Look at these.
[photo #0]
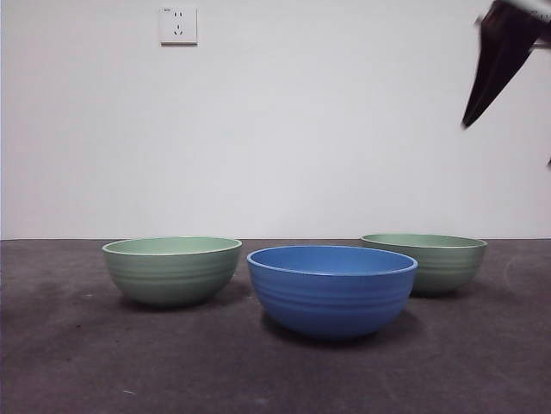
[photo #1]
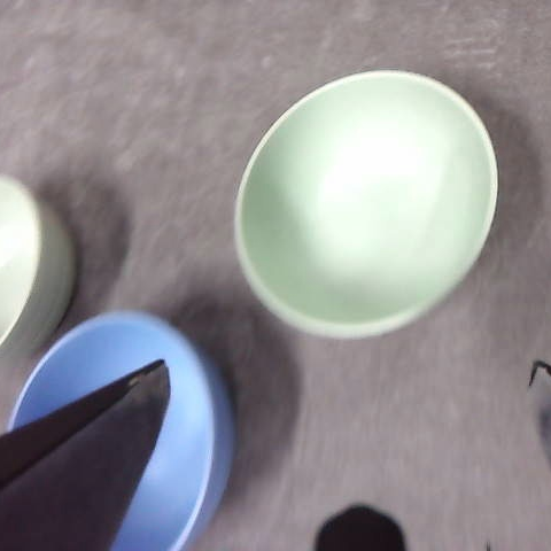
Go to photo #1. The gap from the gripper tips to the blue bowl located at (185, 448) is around 22.0 cm.
